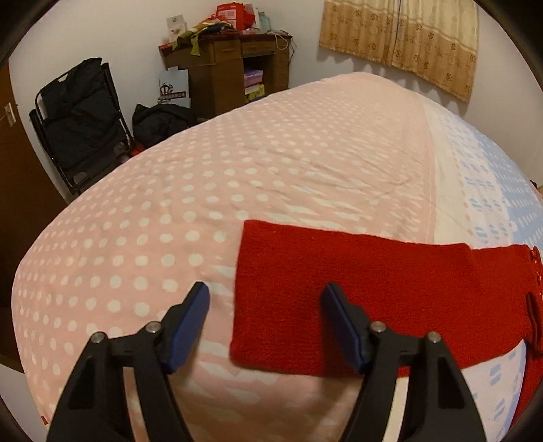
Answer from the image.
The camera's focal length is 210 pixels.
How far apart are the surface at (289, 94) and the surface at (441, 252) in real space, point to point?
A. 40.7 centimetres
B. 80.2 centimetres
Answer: A.
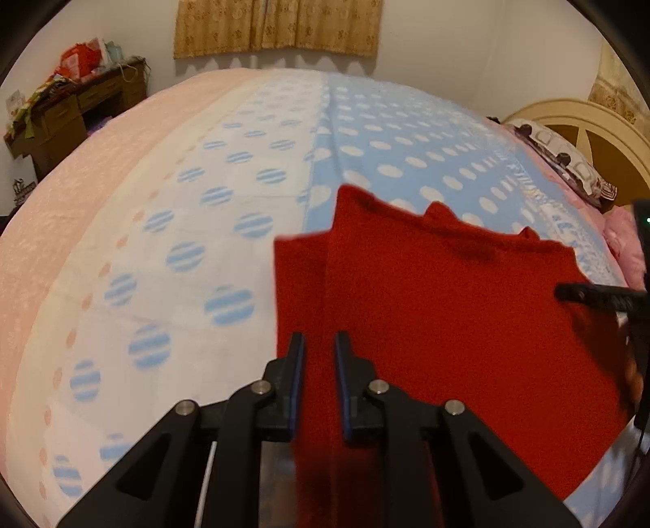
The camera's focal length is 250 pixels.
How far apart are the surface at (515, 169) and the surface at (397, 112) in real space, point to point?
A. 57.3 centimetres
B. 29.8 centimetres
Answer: B.
